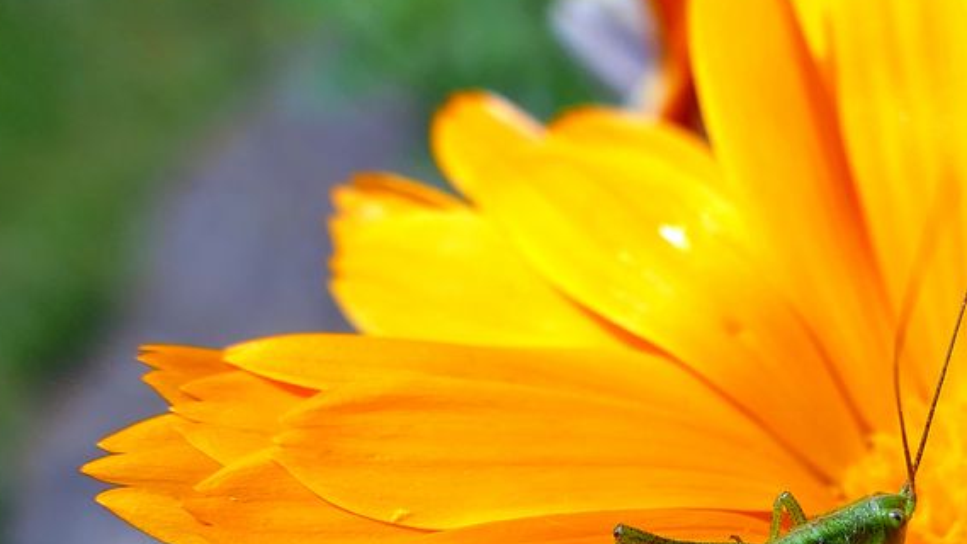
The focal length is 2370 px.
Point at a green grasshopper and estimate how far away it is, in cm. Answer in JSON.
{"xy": [825, 538], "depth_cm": 10.0}
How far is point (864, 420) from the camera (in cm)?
11.3
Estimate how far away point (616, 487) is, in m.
0.100
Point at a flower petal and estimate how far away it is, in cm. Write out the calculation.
Location: (522, 453)
Edges: (282, 447), (803, 478)
Span in the image = sqrt((803 - 282)^2 + (478 - 447)^2) = 522 px
Physical span ≈ 2.1 cm
Depth = focal length * physical span / span in the image = 2370 * 2.1 / 522 = 9.5 cm
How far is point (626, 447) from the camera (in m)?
0.101
